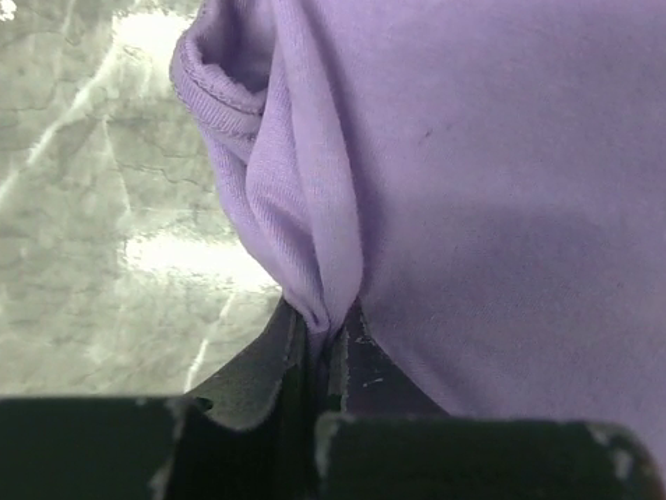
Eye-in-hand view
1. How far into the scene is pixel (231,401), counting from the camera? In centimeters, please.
That's 7.7 centimeters.
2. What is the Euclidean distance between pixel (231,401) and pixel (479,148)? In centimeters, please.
Looks like 9.6 centimeters.
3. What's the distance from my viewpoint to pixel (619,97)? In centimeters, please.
About 13.5 centimeters.
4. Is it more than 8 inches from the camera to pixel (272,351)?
No
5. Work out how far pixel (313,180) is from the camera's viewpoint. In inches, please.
The depth is 5.2 inches.
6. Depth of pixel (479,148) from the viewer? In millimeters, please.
Approximately 142 millimeters.
